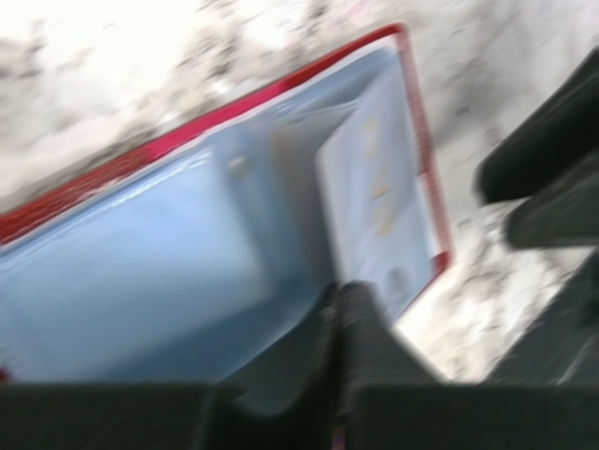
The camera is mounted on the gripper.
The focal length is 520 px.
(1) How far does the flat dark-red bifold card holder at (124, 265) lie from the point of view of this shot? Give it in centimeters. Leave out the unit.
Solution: 12.5
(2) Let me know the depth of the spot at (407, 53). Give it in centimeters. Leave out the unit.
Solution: 18.9
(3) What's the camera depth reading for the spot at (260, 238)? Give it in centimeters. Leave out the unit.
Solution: 14.7
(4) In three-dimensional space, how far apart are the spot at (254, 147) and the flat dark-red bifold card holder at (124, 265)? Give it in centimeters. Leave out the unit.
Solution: 4.5
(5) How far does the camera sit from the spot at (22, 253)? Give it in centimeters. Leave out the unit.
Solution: 11.3
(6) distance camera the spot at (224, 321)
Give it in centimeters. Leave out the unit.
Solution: 14.3
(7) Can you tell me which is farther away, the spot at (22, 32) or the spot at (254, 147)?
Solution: spot at (254, 147)
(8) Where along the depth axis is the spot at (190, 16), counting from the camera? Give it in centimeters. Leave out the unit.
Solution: 13.4
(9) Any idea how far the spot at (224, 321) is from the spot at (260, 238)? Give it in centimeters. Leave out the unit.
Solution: 2.5
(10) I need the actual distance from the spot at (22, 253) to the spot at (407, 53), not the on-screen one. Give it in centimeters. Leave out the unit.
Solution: 14.1
